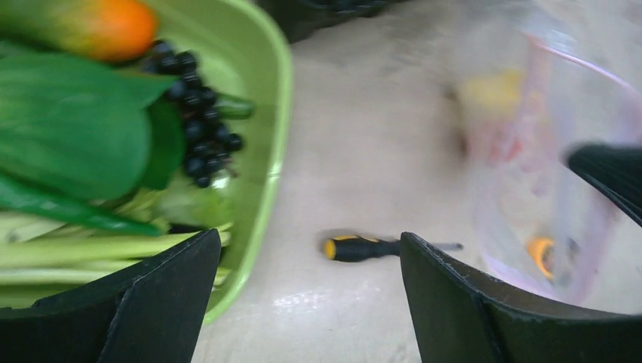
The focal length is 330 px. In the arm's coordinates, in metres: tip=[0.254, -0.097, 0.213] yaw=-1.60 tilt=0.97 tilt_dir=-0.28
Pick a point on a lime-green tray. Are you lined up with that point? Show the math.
Lime-green tray: at (223, 28)
Spot straight below the gripper: (262, 225)
Gap right in the picture ≈ -0.035 m
Gap up in the picture ≈ 0.177 m
Picture right, in the arm's axes = (cos(yaw), sin(yaw)) = (cos(-1.60), sin(-1.60)) = (-0.029, -1.000)
Picture up, in the arm's axes = (-sin(yaw), cos(yaw)) = (1.000, -0.029)
Move = gap right · picture right + gap up · picture up = -0.035 · (-0.029, -1.000) + 0.177 · (1.000, -0.029) = (0.178, 0.030) m
New position = tip + move = (0.254, -0.097) + (0.178, 0.030) = (0.432, -0.067) m
Length of the move = √(0.178² + 0.030²) = 0.181 m
Lined up (within 0.02 m)? 0.181 ≥ 0.02, so no
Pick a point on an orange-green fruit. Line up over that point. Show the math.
Orange-green fruit: at (101, 29)
Spot straight below the gripper: (262, 225)
Gap right in the picture ≈ -0.128 m
Gap up in the picture ≈ 0.152 m
Picture right, in the arm's axes = (cos(yaw), sin(yaw)) = (cos(-1.60), sin(-1.60)) = (-0.029, -1.000)
Picture up, in the arm's axes = (-sin(yaw), cos(yaw)) = (1.000, -0.029)
Move = gap right · picture right + gap up · picture up = -0.128 · (-0.029, -1.000) + 0.152 · (1.000, -0.029) = (0.156, 0.124) m
New position = tip + move = (0.254, -0.097) + (0.156, 0.124) = (0.410, 0.027) m
Length of the move = √(0.156² + 0.124²) = 0.199 m
Lined up before moving (within 0.02 m)? 0.199 ≥ 0.02, so no
